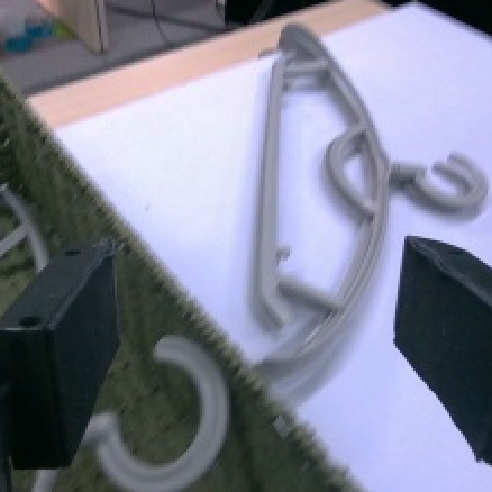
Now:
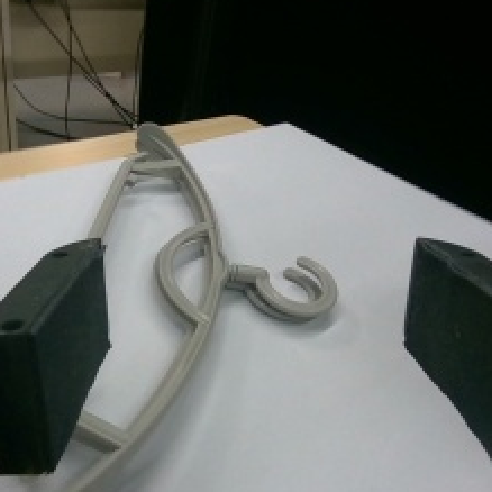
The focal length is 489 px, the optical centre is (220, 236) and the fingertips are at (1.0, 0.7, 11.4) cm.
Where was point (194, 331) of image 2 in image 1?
[370, 223]
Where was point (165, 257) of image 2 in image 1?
[334, 157]
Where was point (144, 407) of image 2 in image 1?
[349, 281]
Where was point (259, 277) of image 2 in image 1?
[418, 173]
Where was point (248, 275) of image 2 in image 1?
[408, 172]
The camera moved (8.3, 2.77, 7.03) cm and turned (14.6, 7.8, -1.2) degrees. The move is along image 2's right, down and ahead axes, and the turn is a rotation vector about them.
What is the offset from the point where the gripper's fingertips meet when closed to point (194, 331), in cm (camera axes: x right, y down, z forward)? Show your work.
Match in image 1: (370, 223)
Lens distortion: small
Corrected for the turn = (370, 223) rotated by (-14.6, -7.8, 1.2) degrees = (301, 351)
Parallax in x = 301 - 194 = 107 px
Pixels from centre = 301 - 220 = 81 px
Depth = (focal length * move right - pixels from centre * move ahead) / parallax = (489 * 8.3 - 81 * 7.03) / 107 = (4058.7 - 569.43) / 107 = 3489.27 / 107 = 32.6 cm
Right of the camera = (x - centre x) * depth / focal length = (194 - 220) * 32.6 / 489 = -1.7 cm
Down from the camera = (y - centre y) * depth / focal length = (331 - 236) * 32.6 / 489 = 6.3 cm
From the fingertips = (right, down, depth) - fingertips = (-1.7, 6.3, 32.6) - (1.0, 0.7, 11.4) = (-2.7, 5.6, 21.2) cm
Between the fingers? no
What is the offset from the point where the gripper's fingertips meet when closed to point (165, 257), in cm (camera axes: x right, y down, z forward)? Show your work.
Match in image 1: (334, 157)
Lens distortion: small
Corrected for the turn = (334, 157) rotated by (-14.6, -7.8, 1.2) degrees = (265, 285)
Parallax in x = 265 - 165 = 100 px
Pixels from centre = 265 - 220 = 45 px
Depth = (focal length * move right - pixels from centre * move ahead) / parallax = (489 * 8.3 - 45 * 7.03) / 100 = (4058.7 - 316.35) / 100 = 3742.35 / 100 = 37.4 cm
Right of the camera = (x - centre x) * depth / focal length = (165 - 220) * 37.4 / 489 = -4.2 cm
Down from the camera = (y - centre y) * depth / focal length = (257 - 236) * 37.4 / 489 = 1.6 cm
From the fingertips = (right, down, depth) - fingertips = (-4.2, 1.6, 37.4) - (1.0, 0.7, 11.4) = (-5.2, 0.9, 26.0) cm
Between the fingers? no
